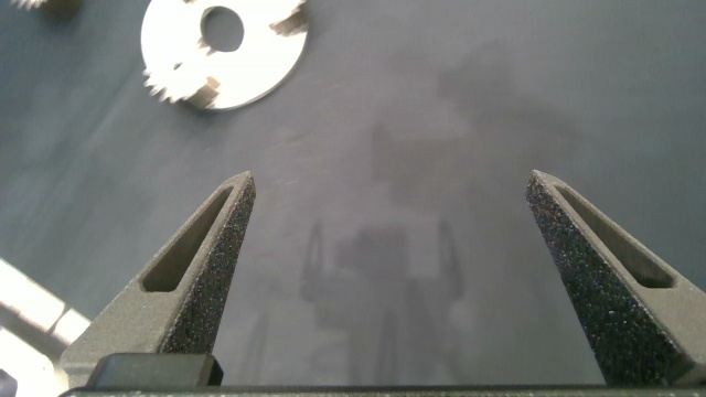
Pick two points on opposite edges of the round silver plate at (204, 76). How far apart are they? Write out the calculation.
Physical size ≈ 14.5 cm
Edge pixels: (142, 54), (300, 54)
Size in the image = 300 − 142 = 158 px
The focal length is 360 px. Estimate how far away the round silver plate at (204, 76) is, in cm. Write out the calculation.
Depth = focal length × physical size / size in the image = 360 × 14.5 / 158 = 33.0 cm
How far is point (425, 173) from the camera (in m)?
0.308
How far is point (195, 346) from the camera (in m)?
0.080
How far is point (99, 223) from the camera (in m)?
0.320
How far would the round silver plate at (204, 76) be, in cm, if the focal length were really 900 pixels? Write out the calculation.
Depth = focal length × physical size / size in the image = 900 × 14.5 / 158 = 82.6 cm
